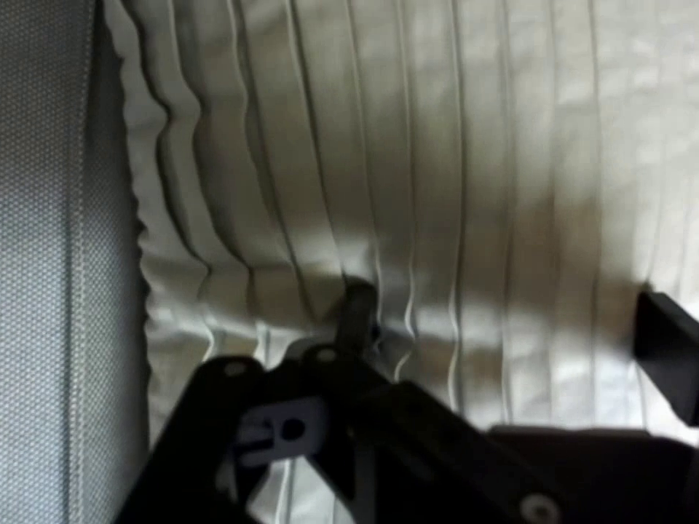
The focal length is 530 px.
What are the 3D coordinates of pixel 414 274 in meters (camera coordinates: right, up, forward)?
(0.019, -0.004, 0.156)

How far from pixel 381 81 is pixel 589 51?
62 millimetres

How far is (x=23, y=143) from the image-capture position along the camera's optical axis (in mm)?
157

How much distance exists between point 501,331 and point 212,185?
9.4cm

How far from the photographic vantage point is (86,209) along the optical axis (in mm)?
164

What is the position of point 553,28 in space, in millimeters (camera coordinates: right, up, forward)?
(58, 67, 148)

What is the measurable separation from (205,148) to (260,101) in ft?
0.071

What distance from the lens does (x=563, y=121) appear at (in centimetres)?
14.9

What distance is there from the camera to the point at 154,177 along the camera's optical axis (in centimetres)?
16.4

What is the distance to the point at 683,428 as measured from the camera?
0.158m

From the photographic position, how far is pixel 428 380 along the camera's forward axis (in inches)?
6.23

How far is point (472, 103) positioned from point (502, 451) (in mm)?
101

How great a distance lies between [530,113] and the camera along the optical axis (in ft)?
0.484

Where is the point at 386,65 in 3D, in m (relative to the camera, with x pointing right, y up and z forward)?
(0.010, 0.054, 0.146)

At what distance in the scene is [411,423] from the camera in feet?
0.289

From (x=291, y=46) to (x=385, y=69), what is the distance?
2.6 centimetres

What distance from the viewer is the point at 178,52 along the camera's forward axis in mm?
157

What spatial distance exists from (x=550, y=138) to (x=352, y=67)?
0.060m
